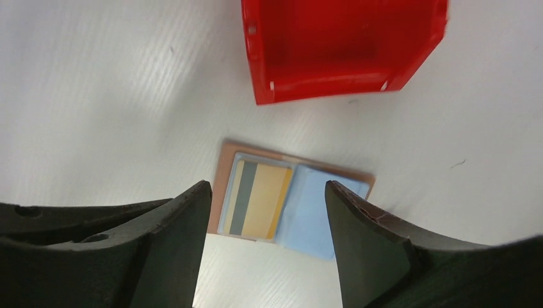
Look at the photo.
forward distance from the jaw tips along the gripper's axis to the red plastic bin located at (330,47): 5 in
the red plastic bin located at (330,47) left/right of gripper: Right
